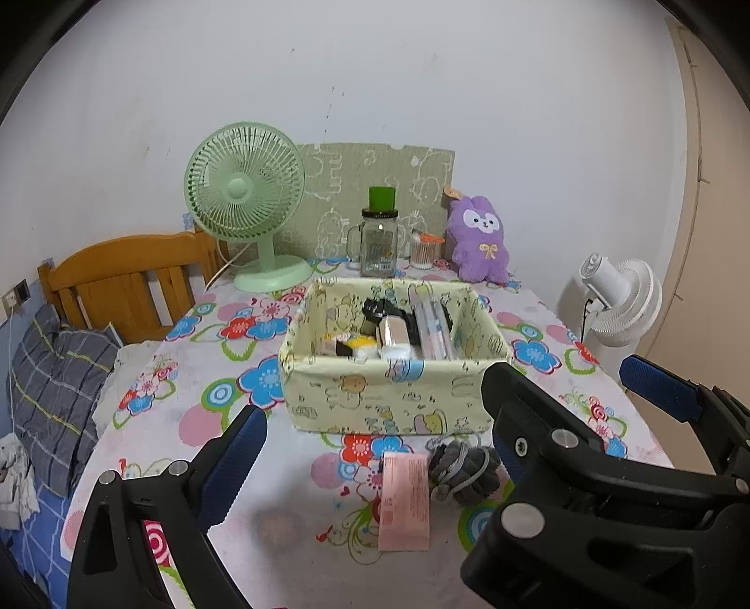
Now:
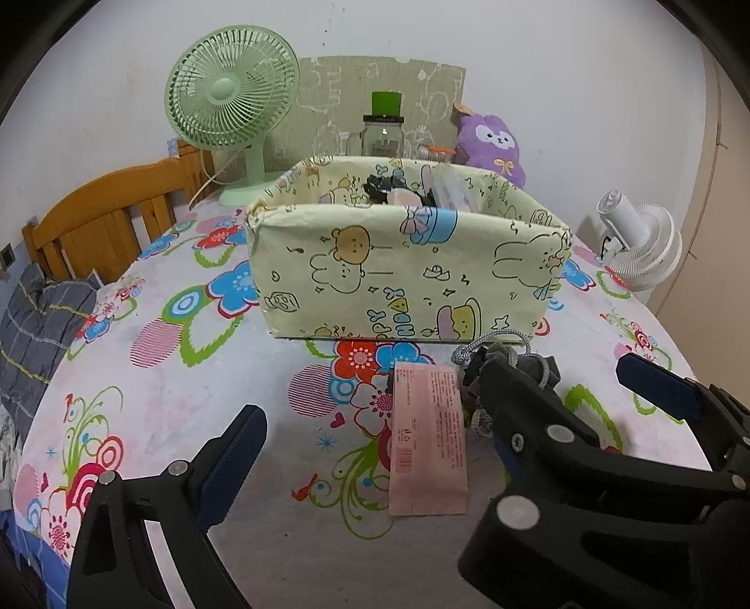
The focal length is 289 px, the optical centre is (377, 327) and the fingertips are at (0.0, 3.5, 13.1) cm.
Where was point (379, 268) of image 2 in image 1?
[372, 395]
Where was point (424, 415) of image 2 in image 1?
[402, 490]
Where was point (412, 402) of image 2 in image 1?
[394, 481]
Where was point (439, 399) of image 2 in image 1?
[413, 478]
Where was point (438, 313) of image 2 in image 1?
[414, 419]
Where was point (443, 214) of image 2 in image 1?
[414, 364]
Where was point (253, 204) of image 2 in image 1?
[284, 351]
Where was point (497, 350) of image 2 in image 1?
[453, 447]
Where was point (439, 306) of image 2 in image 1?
[415, 414]
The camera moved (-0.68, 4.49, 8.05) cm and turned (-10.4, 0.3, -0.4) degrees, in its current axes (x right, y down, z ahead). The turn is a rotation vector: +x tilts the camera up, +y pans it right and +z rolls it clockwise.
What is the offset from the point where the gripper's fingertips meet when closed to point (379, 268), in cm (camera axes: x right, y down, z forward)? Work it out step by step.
Same point in image 1: (372, 395)
Lens distortion: small
Without the rotation = (372, 395) rotated by (10.4, -0.3, 0.4) degrees = (370, 341)
Parallax in y = 341 - 268 = 73 px
Pixels from centre = 341 - 327 = 14 px
Depth = (focal length * move down - pixels from centre * move ahead) / parallax = (289 * 4.49 - 14 * 8.05) / 73 = (1297.61 - 112.7) / 73 = 1184.91 / 73 = 16.2 cm
Right of the camera = (x - centre x) * depth / focal length = (379 - 377) * 16.2 / 289 = 0.1 cm
Down from the camera = (y - centre y) * depth / focal length = (268 - 327) * 16.2 / 289 = -3.3 cm
Offset = (right, down, depth) - fingertips = (0.1, -3.3, 16.2) - (0.0, 3.5, 13.1) = (0.1, -6.8, 3.1) cm
Would closing now pinch that exact spot? no
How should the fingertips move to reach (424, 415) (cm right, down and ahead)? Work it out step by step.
Same point in image 1: (402, 490)
Lens distortion: significant, but it mostly cancels in the depth
Without the rotation = (402, 490) rotated by (10.4, -0.3, 0.4) degrees = (398, 427)
Parallax in x = 398 - 424 = -26 px
Pixels from centre = 398 - 377 = 21 px
Depth = (focal length * move right - pixels from centre * move ahead) / parallax = (289 * (-0.68) - 21 * 8.05) / (-26) = (-196.52 - 169.05) / (-26) = -365.57 / (-26) = 14.1 cm
Right of the camera ~ 2.4 cm
Down from the camera ~ 4.5 cm
Offset = (right, down, depth) - fingertips = (2.4, 4.5, 14.1) - (0.0, 3.5, 13.1) = (2.4, 1.0, 1.0) cm
Would closing now pinch that exact spot? maybe
